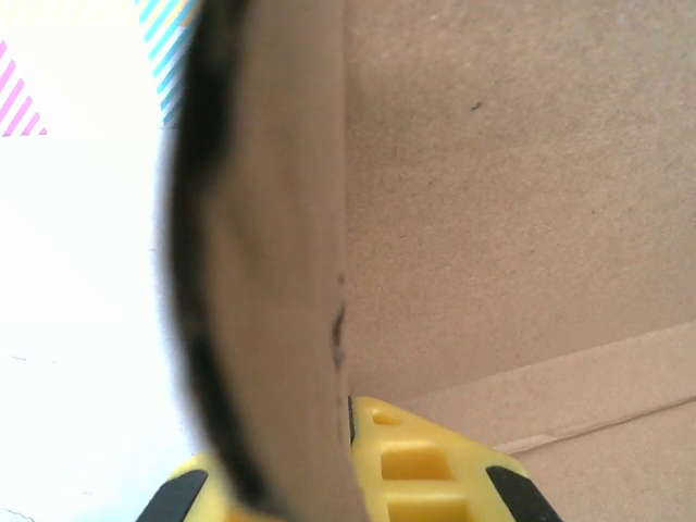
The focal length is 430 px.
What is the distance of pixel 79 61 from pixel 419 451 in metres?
0.350

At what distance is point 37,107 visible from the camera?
0.315 meters

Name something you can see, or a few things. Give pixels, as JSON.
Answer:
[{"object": "blurred cardboard wall", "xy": [273, 327]}]

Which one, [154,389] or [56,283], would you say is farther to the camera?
[56,283]

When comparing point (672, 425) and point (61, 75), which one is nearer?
point (672, 425)

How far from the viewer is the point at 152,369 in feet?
0.651

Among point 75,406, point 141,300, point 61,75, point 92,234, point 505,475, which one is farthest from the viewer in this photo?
point 61,75

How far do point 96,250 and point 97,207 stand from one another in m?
0.042

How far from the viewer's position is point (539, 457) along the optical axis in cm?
19.2

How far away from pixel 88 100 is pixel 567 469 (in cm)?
38.6

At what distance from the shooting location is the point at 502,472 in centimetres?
6.1

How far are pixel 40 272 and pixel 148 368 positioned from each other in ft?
0.312

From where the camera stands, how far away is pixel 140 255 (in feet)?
0.813

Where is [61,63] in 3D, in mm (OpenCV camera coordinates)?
(-198, -140, 298)

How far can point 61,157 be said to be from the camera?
31.0 cm

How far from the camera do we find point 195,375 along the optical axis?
0.198m

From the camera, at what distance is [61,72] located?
302 millimetres

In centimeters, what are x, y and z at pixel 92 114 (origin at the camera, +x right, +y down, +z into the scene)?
(-19.3, -11.4, 32.7)
